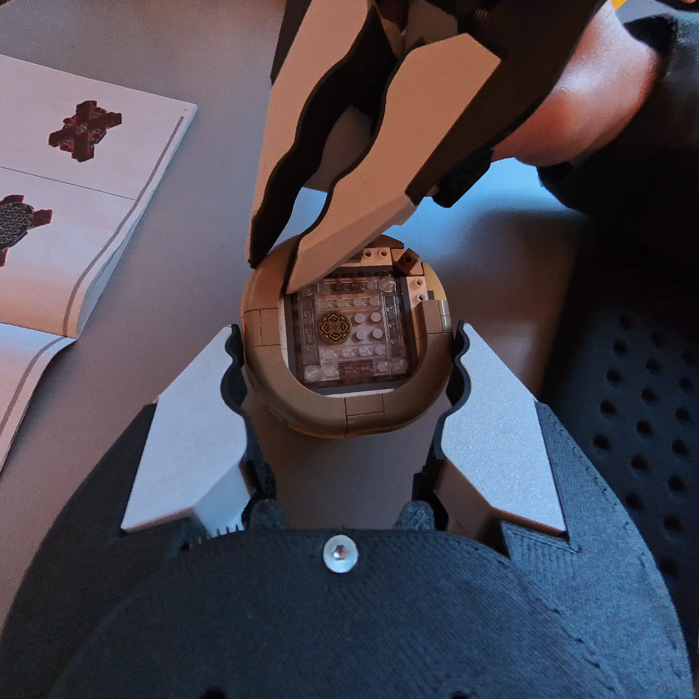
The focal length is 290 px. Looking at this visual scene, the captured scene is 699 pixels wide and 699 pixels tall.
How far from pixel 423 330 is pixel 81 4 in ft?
1.306

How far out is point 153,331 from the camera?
17.3cm

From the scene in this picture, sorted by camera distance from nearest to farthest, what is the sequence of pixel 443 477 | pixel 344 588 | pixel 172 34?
1. pixel 344 588
2. pixel 443 477
3. pixel 172 34

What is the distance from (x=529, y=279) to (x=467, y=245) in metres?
0.052

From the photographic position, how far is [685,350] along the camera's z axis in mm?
191

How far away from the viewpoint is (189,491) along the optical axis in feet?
0.209

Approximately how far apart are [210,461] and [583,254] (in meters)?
0.279

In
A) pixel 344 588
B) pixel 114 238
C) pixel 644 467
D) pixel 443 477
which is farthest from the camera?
pixel 114 238

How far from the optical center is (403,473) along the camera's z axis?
167 millimetres

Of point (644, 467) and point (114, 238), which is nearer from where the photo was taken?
point (644, 467)

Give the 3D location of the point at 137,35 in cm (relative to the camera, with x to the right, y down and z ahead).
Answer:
(-17.6, -26.1, 24.3)

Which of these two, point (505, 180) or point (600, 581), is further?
point (505, 180)

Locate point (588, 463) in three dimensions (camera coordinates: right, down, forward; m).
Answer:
(0.056, 0.027, 0.068)

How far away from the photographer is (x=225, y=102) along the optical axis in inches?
9.18

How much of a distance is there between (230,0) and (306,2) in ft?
0.943

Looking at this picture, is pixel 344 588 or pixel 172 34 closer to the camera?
pixel 344 588

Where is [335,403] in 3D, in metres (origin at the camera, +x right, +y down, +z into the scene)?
(-0.006, 0.022, 0.120)

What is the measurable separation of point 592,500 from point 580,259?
0.751 ft

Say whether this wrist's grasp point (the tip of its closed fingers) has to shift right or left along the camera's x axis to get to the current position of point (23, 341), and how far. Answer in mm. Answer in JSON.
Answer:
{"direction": "left", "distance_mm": 175}

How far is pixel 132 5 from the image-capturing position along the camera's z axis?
25.3 cm

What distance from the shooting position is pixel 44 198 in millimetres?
187

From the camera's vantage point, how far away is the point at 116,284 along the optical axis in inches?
7.01

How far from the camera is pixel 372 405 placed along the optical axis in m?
0.122

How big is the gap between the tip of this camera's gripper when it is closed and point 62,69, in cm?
30.2

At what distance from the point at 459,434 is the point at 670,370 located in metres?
0.204

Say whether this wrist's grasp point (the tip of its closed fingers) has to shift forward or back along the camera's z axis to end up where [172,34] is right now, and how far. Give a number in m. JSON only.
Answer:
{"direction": "forward", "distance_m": 0.096}

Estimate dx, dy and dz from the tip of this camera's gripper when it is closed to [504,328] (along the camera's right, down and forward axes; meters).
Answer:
(0.108, 0.000, 0.051)
